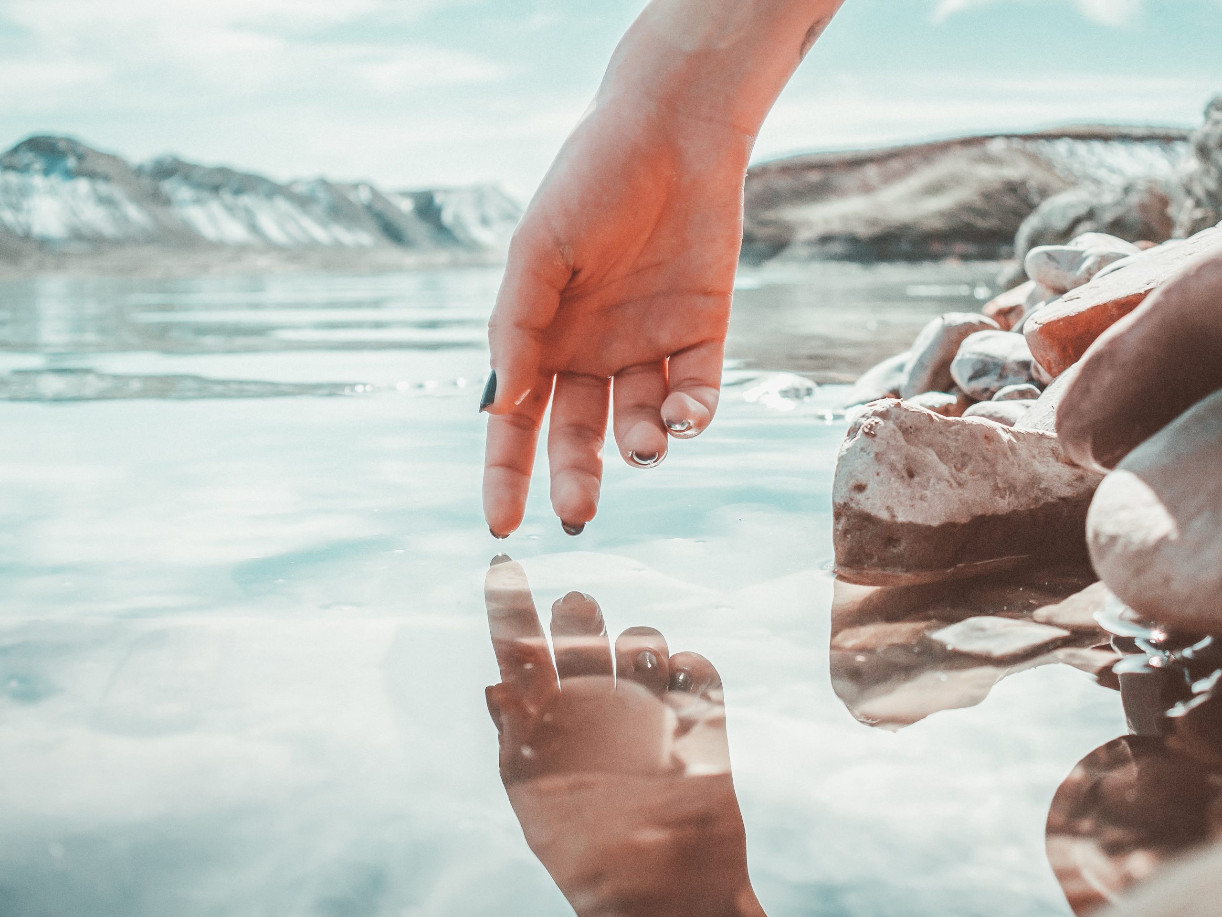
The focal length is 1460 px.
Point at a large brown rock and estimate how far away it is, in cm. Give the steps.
Pixel: (950, 498)
Edges: (832, 498), (1089, 498)
Size in the image = 1089 - 832 = 257 px
Real size ≈ 12.0 cm
Depth = focal length × real size / size in the image = 1460 × 12.0 / 257 = 68.2 cm
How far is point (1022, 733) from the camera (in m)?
0.519
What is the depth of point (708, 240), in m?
0.760
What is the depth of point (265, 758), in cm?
52.0
